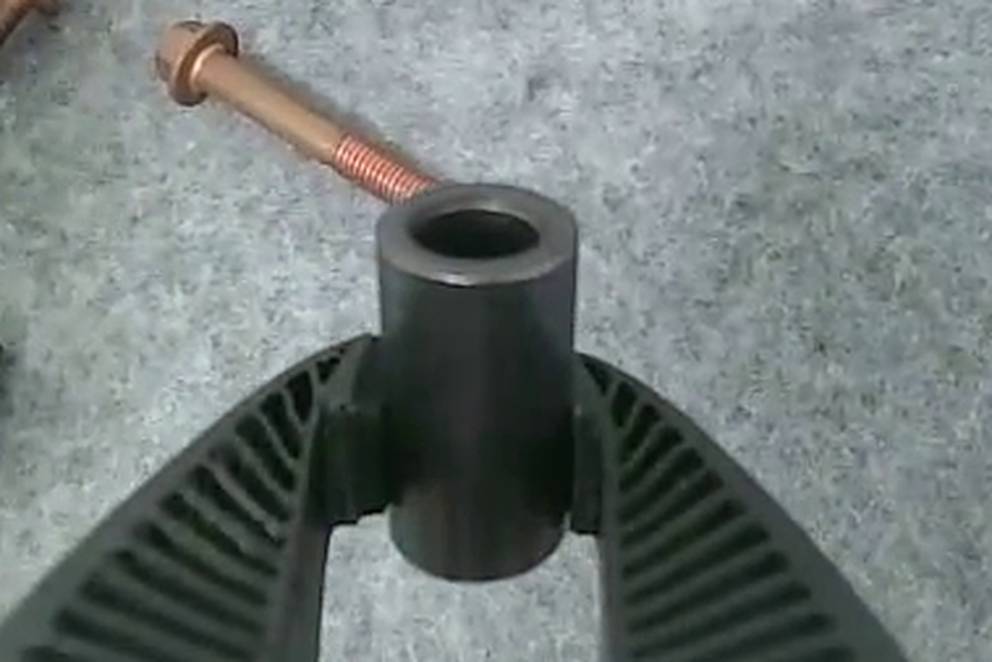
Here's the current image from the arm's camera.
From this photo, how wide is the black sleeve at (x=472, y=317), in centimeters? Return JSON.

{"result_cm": 2}

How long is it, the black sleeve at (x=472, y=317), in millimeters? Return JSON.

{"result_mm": 42}

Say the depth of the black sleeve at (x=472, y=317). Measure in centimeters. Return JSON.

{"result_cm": 11}

